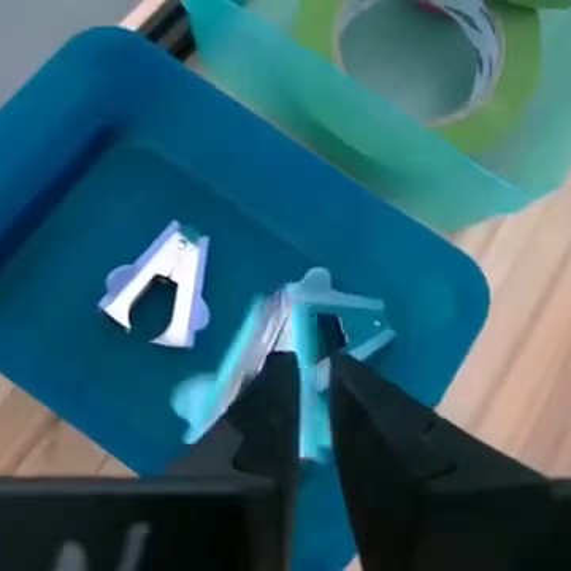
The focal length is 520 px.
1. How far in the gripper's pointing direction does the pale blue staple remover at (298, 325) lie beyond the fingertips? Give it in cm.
5.2
